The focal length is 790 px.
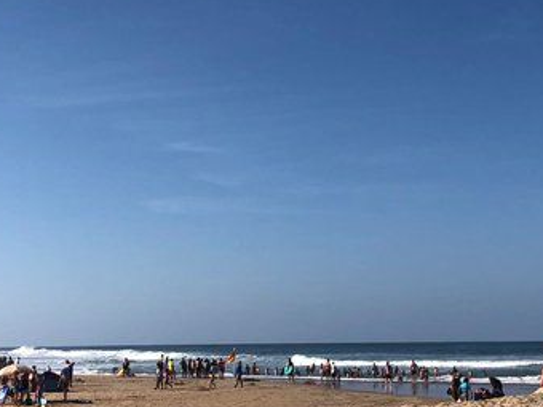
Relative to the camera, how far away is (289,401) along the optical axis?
97.0ft

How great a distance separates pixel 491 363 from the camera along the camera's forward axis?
6958 centimetres

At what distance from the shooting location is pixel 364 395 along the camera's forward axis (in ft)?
113

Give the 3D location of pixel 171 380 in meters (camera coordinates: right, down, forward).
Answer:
(-5.13, 9.15, 39.32)

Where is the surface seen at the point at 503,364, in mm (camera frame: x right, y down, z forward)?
(19960, 14055, 67439)

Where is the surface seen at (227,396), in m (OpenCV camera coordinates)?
(-1.84, 8.13, 32.07)

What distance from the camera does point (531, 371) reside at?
57847mm

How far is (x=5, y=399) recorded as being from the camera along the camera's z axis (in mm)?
26348

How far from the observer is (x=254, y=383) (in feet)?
136

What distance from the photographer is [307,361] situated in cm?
7366

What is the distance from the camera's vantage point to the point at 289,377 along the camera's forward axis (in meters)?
44.1

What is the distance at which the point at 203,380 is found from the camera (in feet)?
142
